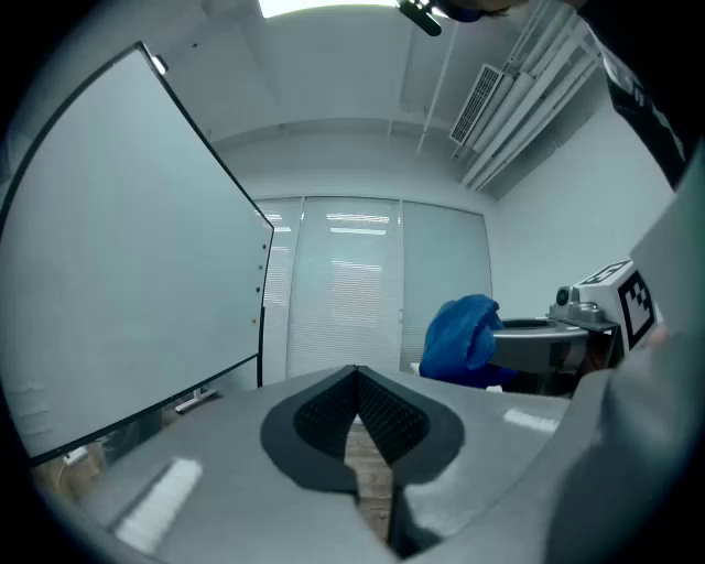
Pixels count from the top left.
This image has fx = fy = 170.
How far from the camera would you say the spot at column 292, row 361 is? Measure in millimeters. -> Estimated at 1315 mm.
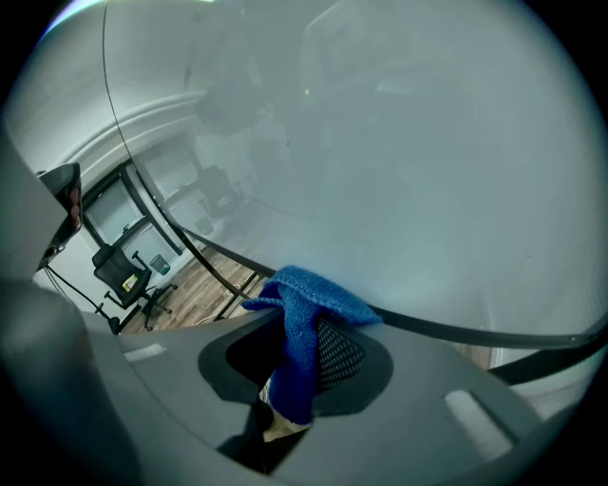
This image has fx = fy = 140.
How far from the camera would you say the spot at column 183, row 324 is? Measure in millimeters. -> Estimated at 986 mm.
